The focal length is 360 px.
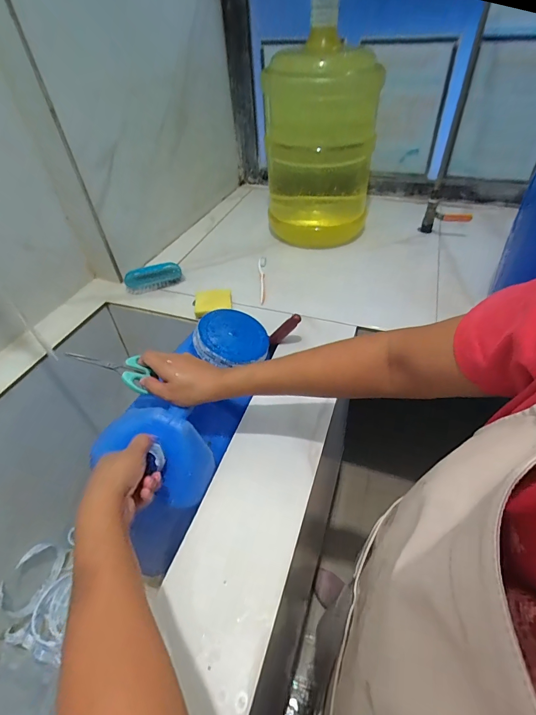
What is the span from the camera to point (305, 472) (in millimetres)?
485

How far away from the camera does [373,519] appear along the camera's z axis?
4.178 ft

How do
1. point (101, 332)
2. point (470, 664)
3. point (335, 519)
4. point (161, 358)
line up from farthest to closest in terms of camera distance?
point (335, 519) → point (101, 332) → point (161, 358) → point (470, 664)

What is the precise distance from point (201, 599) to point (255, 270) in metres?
0.657

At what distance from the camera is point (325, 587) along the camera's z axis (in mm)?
1135

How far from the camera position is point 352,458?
1.487m

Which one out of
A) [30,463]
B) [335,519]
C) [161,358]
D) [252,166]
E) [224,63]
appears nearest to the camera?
[161,358]

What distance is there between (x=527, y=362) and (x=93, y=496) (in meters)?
0.352

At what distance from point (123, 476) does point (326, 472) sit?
3.729ft

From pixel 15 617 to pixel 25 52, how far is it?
97.7cm

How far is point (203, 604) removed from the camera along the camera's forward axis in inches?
15.53

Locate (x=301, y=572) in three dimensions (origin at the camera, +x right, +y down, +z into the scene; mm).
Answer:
(105, 669, 1144)

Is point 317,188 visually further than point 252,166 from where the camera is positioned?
No

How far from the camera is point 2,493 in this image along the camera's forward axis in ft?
2.272

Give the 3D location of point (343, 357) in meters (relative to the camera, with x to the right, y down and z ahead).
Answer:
(0.083, 0.000, 0.391)

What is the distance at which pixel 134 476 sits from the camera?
364 mm

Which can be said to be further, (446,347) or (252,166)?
(252,166)

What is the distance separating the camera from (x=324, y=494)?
1.331 meters

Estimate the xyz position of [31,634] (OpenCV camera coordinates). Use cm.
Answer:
(-44.1, 51.6, 71.0)

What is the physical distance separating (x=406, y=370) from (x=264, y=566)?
0.900 ft

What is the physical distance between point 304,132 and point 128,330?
0.663m

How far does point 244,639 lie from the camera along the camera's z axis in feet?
1.231
